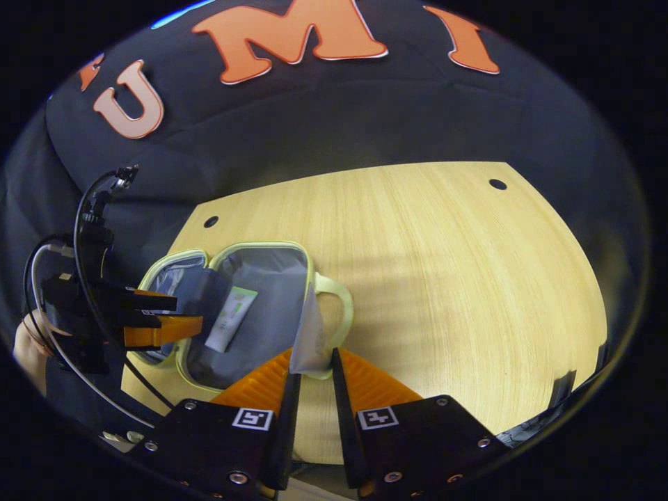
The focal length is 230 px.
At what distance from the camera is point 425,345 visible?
293mm

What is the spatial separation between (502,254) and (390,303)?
274 mm

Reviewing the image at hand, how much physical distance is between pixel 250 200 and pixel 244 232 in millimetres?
160

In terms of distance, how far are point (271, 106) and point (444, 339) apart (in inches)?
24.79

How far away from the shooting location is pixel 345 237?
0.471 meters

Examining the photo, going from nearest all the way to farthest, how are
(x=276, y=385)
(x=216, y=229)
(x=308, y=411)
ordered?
(x=276, y=385), (x=308, y=411), (x=216, y=229)

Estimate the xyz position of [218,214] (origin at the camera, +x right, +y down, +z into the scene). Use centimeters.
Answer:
(-36.1, -13.2, 63.4)

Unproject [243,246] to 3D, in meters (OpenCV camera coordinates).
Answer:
(-0.177, -0.009, 0.417)

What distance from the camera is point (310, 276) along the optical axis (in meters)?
0.333

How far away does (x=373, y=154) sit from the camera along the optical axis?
565 mm

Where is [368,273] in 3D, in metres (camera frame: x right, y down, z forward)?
(0.063, 0.046, 0.403)

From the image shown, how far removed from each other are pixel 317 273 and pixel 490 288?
12.50 inches

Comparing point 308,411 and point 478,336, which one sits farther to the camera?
point 478,336

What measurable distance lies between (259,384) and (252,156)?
620 mm

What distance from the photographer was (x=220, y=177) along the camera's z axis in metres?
0.598

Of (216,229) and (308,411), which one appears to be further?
(216,229)

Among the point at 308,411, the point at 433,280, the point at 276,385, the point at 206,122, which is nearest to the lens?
the point at 276,385

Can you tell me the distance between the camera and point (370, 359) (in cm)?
29.5

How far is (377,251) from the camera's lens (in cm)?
43.1

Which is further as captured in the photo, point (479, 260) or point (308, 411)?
point (479, 260)

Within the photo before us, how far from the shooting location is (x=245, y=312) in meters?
0.366

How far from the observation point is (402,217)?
0.480 meters

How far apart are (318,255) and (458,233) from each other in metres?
0.304
